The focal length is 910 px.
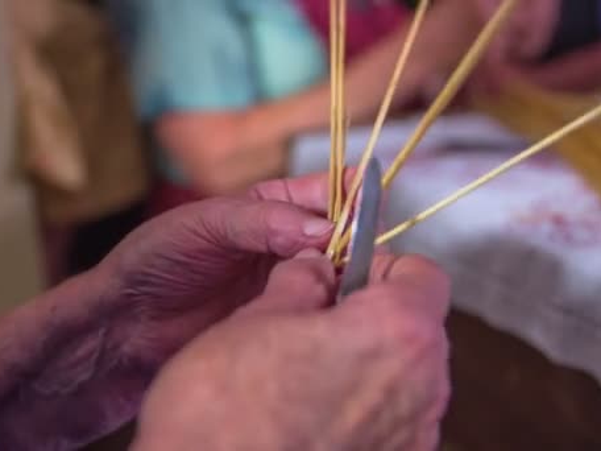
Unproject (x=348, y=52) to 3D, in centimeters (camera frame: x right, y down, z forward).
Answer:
(6, -20, 105)

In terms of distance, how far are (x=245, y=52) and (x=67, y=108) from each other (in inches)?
13.4

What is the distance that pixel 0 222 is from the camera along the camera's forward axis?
124cm

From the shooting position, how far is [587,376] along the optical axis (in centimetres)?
58

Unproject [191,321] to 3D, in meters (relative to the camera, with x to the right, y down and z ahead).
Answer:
(-0.06, 0.06, 0.52)

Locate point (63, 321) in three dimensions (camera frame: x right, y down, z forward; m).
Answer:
(-0.14, 0.06, 0.54)

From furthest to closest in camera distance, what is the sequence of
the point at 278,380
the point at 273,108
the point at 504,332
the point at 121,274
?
the point at 273,108 > the point at 504,332 > the point at 121,274 > the point at 278,380

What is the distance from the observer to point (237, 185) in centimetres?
100

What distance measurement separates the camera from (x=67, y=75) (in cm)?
128

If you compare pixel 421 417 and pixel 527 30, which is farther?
pixel 527 30

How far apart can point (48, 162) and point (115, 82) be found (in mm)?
171

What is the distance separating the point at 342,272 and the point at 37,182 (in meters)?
0.96

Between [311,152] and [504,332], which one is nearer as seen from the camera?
[504,332]

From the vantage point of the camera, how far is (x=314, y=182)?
486 mm

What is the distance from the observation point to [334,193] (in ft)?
1.50

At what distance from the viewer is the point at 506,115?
2.68 ft

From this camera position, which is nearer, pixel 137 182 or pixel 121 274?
pixel 121 274

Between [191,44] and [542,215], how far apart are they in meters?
0.52

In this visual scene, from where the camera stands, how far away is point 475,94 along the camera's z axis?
89cm

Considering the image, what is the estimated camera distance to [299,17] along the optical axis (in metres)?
1.06

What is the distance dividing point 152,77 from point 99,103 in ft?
1.01

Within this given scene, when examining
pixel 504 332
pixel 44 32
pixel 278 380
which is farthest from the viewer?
pixel 44 32

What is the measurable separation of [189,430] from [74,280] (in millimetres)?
228
